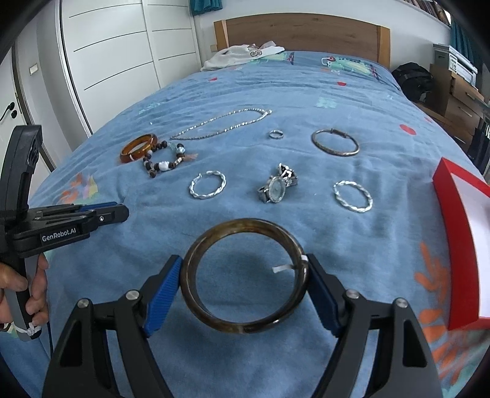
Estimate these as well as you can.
the watch near <273, 192> - width (inches): 0.8
distance from camera to the watch near <273, 192> (inches): 6.5
